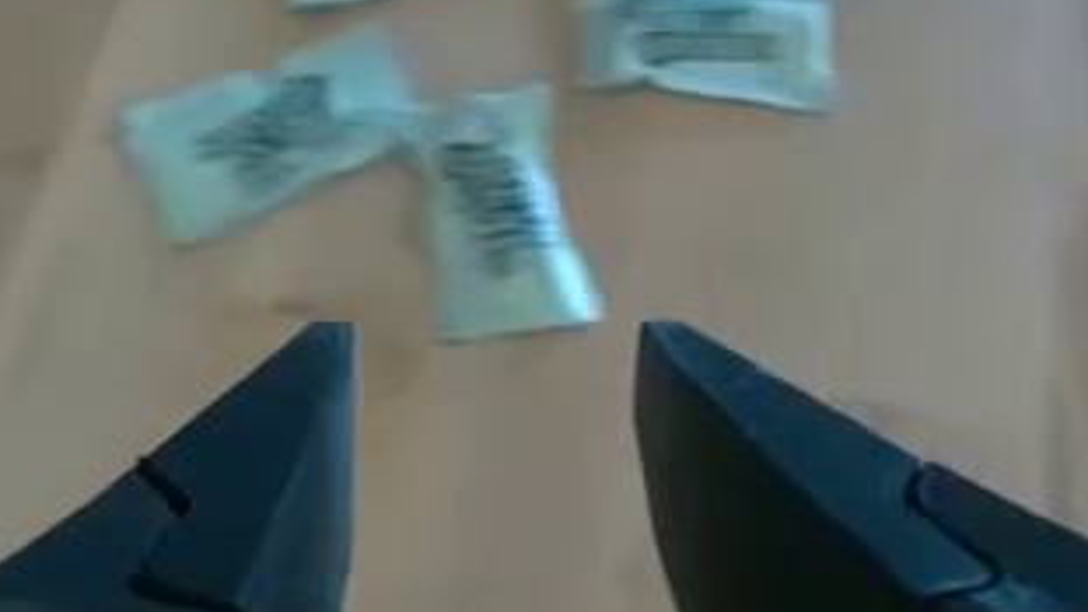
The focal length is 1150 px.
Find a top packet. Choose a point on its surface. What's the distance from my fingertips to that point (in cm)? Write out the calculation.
Where the fingertips would meet: at (522, 384), depth: about 10.9 cm
Top packet: at (704, 33), depth: about 27.0 cm
Ahead = object depth - fingertip depth = 27.0 - 10.9 = 16.1 cm
Right of the fingertips: about 5.9 cm
Down from the fingertips: about -5.5 cm
Straight-line distance = sqrt(ahead^2 + right^2 + down^2) = sqrt(16.1^2 + 5.9^2 + (-5.5)^2) = 18.0 cm
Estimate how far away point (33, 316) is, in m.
0.234
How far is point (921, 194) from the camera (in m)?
0.258
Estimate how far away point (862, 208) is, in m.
0.256
